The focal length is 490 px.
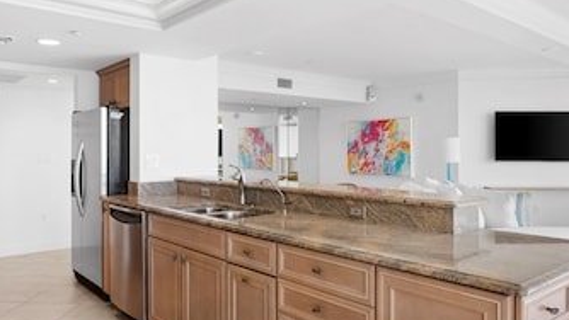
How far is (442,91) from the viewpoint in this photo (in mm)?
7286

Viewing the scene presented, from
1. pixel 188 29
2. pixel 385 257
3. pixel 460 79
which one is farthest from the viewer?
pixel 460 79

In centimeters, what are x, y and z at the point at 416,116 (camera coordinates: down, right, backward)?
(-65, 195, -754)

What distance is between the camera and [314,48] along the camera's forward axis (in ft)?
17.1

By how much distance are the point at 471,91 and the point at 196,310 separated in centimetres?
567

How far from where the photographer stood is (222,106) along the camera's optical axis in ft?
27.9

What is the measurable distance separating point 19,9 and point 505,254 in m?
2.76

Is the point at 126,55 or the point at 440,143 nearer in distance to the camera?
the point at 126,55

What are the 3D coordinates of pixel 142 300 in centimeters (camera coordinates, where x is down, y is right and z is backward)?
(97, -98, -328)

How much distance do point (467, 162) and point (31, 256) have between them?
5954mm

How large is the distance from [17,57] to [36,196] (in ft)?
8.45

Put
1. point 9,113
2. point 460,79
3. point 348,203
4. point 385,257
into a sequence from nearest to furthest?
point 385,257 < point 348,203 < point 9,113 < point 460,79

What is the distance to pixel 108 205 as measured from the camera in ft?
12.6

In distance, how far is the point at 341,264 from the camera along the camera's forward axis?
1929mm

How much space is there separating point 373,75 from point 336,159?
1.99m

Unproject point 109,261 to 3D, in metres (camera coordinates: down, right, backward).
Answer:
(0.82, -1.41, -3.83)

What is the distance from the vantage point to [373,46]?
5.21 m

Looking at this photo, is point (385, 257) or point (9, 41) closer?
point (385, 257)

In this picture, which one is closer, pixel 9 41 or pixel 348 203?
pixel 348 203

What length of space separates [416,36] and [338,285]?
3449mm

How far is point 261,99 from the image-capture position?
7407 millimetres

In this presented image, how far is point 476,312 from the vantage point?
5.11 feet

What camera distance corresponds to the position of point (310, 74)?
22.6ft
